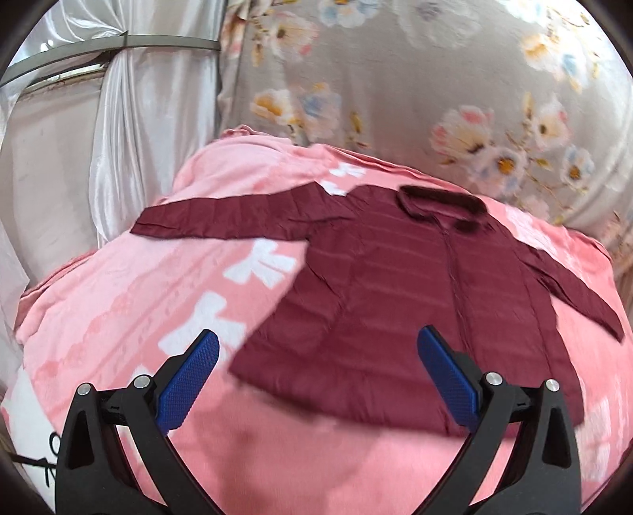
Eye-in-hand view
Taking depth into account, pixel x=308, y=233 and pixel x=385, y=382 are 294 millimetres apart.
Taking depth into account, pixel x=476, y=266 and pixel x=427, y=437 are 325 millimetres apart.
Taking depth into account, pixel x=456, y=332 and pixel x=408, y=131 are 551 millimetres apart.
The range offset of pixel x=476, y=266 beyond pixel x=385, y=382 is 176 millimetres.
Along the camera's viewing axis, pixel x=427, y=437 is 182 millimetres out.
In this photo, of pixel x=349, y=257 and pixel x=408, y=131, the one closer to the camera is pixel x=349, y=257.
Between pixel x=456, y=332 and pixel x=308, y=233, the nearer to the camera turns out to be pixel x=456, y=332.
